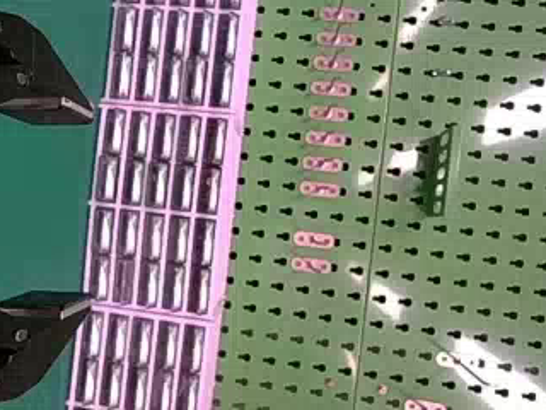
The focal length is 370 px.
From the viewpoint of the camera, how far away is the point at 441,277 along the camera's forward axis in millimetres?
720

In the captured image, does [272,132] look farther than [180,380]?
Yes

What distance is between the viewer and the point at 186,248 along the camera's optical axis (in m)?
0.576

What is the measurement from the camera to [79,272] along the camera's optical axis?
0.579 m

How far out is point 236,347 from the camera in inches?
28.59

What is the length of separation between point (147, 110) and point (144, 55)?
9.1 cm

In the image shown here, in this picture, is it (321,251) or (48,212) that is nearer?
(48,212)

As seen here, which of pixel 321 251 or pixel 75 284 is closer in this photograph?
pixel 75 284

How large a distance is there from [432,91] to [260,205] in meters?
0.401

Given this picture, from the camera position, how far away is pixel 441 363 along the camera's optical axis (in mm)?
717

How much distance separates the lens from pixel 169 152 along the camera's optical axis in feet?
1.895

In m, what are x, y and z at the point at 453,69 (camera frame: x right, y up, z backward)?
(0.346, 0.262, -0.730)

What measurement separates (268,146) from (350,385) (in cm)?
49.3

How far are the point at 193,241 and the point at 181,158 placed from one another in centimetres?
13.4

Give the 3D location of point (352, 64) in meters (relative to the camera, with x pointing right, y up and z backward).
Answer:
(0.154, 0.276, -0.733)

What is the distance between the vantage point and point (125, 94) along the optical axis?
1.917ft

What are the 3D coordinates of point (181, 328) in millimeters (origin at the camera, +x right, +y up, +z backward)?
(-144, -195, -571)

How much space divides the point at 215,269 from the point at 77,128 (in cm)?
30.8

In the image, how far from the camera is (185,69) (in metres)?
0.582

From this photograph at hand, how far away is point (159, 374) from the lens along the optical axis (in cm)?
57.6

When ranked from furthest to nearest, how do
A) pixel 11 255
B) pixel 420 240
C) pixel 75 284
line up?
pixel 420 240 → pixel 75 284 → pixel 11 255

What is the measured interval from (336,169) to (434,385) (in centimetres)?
45.2

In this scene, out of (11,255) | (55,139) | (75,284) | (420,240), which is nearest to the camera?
(11,255)
